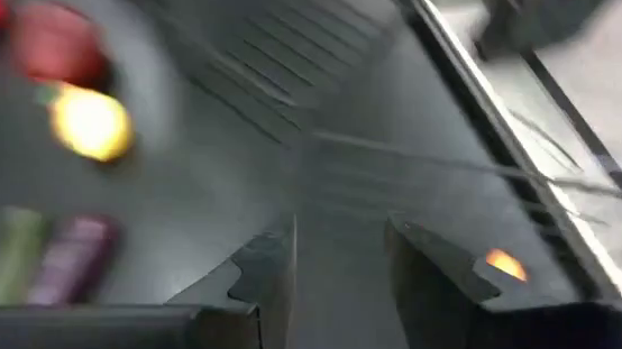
does the spot at pixel (422,9) sit closer to the lens than the spot at pixel (345,315) does
Reply YES or NO.
NO.

Of the spot at pixel (14,247) and the spot at pixel (501,231), which one is farther from the camera?
The spot at pixel (501,231) is the more distant one.

Depth of the spot at pixel (564,42) from the viewer? In centimetres, please. A rough figure will do.
Estimated at 160 centimetres.

Let me know the depth of the spot at pixel (387,196). In centimetres, please. A rough figure will do.
That's 39 centimetres.

Camera-to-spot at pixel (440,0) range? In centimetres, please. A rough figure will do.
177 centimetres or so.

